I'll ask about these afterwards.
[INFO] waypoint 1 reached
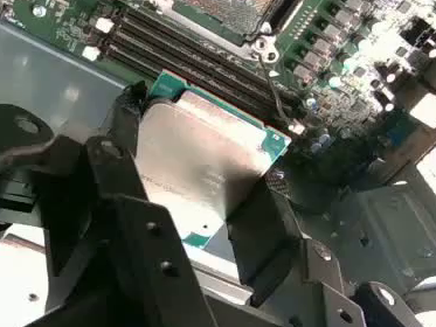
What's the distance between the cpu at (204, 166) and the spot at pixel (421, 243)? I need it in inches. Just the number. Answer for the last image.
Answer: 6.9
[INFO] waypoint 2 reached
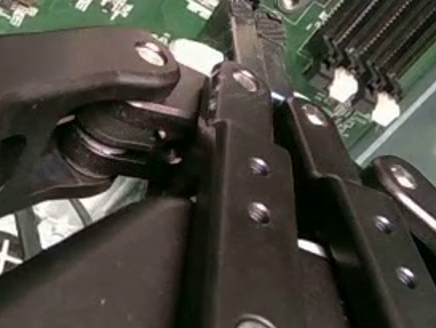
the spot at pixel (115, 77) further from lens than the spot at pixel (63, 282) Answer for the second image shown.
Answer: Yes.
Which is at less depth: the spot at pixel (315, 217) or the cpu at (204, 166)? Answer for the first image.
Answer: cpu at (204, 166)
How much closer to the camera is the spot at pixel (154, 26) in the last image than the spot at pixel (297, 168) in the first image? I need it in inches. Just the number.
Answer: 6.0
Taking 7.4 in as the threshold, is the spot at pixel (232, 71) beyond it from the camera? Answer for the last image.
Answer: No.
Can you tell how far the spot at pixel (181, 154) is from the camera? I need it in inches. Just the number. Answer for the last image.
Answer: 4.6
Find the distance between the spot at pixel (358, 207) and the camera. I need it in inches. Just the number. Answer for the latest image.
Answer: 3.8
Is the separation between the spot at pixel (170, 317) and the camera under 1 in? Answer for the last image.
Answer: No.
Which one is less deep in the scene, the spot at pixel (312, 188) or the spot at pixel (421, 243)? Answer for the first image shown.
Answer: spot at pixel (421, 243)
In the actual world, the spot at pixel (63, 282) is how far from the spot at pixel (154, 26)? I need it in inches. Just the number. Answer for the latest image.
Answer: 6.2
